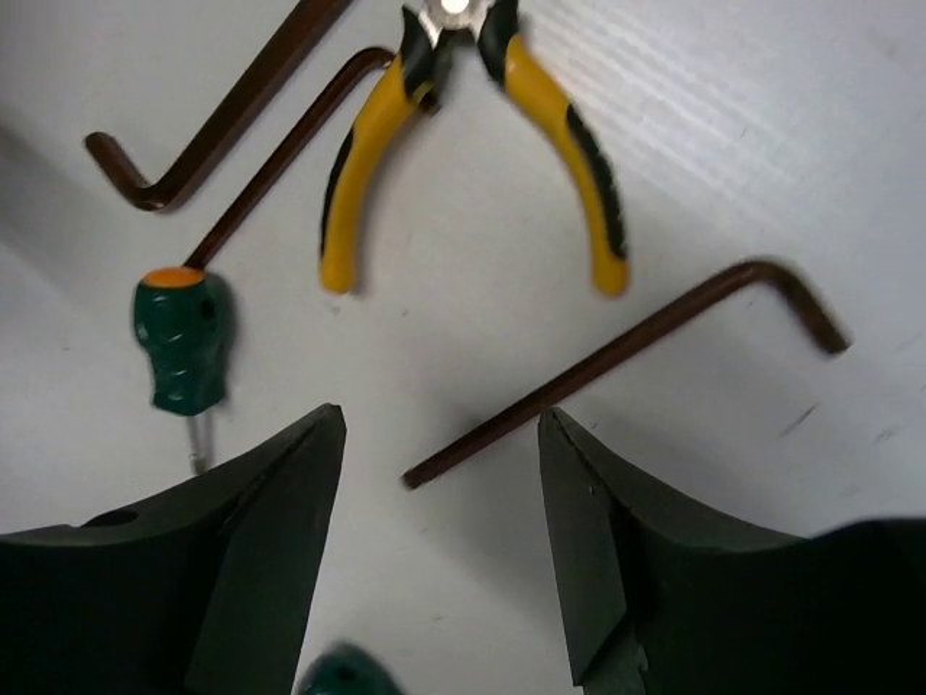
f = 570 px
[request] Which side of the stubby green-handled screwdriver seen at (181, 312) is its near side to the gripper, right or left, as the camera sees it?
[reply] right
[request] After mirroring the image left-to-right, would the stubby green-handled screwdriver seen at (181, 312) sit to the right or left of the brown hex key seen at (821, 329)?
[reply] right
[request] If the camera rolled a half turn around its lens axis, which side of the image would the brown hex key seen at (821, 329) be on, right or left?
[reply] left
